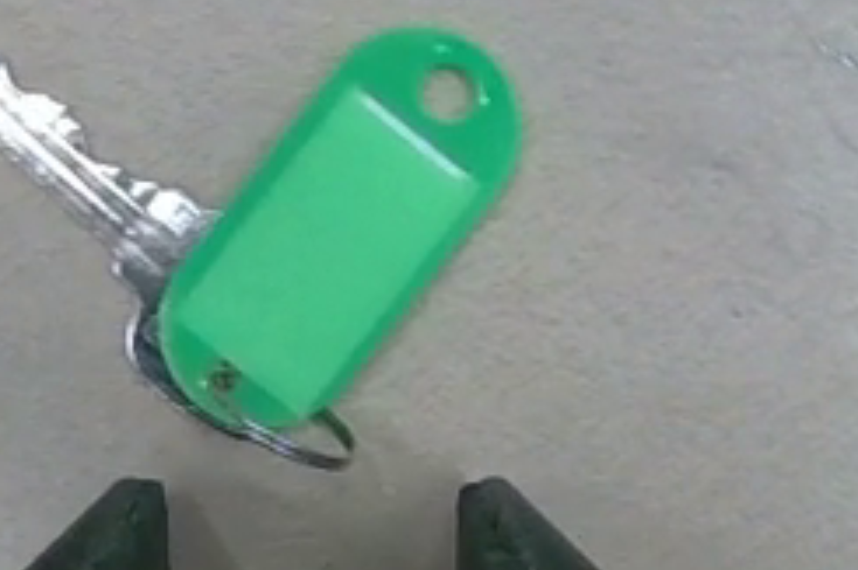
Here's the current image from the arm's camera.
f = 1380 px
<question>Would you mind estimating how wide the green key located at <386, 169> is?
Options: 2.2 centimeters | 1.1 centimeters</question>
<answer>2.2 centimeters</answer>
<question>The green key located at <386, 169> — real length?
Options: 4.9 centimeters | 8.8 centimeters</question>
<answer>4.9 centimeters</answer>
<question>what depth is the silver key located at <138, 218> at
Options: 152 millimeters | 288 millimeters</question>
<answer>152 millimeters</answer>
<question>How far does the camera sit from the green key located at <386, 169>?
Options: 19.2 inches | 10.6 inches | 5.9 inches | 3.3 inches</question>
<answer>5.9 inches</answer>
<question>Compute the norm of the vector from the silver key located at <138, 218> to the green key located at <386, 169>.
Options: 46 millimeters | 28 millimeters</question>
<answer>28 millimeters</answer>
